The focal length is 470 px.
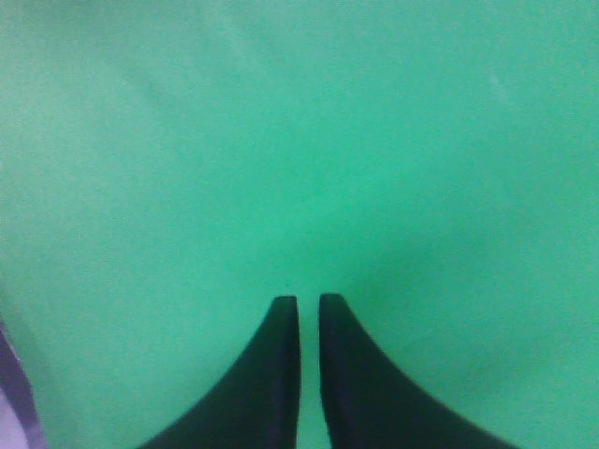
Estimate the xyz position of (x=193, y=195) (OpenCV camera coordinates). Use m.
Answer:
(-0.049, -0.006, 0.217)

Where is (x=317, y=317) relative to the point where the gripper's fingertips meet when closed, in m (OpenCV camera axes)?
(0.004, -0.007, -0.017)

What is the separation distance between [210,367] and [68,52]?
158 mm

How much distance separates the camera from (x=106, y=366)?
221 millimetres

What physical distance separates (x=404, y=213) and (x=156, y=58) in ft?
0.446

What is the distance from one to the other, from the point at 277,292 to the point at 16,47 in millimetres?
161

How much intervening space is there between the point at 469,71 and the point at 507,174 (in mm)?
53

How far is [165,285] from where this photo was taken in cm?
22.0

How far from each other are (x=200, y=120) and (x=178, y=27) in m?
0.042

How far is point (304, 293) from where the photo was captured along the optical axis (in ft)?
0.739

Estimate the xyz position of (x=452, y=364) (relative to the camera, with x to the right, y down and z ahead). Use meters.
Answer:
(0.076, 0.079, 0.235)

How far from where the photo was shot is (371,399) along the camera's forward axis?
74mm

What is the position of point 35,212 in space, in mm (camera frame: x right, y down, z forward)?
(-120, 3, 214)

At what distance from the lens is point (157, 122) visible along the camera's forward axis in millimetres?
214

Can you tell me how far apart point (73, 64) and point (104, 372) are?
14.2 centimetres

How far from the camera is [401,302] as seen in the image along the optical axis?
230 millimetres

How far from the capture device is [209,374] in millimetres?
225

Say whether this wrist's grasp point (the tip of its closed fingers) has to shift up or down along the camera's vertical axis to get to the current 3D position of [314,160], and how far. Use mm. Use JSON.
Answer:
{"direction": "up", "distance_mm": 53}

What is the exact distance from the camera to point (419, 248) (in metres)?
0.229

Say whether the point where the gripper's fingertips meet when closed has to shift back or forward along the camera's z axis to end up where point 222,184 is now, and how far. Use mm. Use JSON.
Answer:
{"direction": "forward", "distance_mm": 98}

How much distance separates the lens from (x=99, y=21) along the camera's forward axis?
0.210 metres

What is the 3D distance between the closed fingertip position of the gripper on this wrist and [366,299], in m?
0.114
